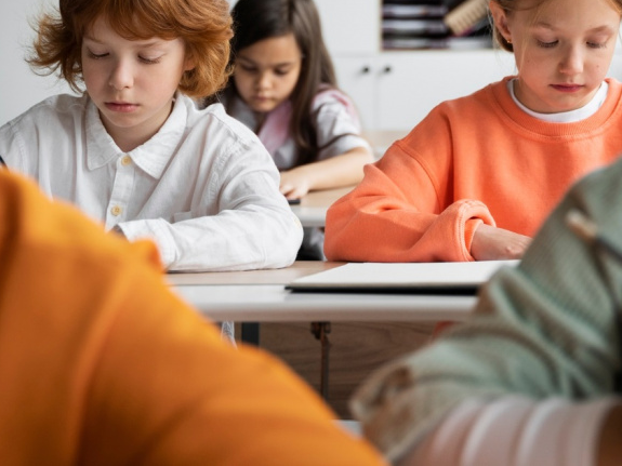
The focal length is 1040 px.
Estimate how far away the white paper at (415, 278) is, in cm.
126.2
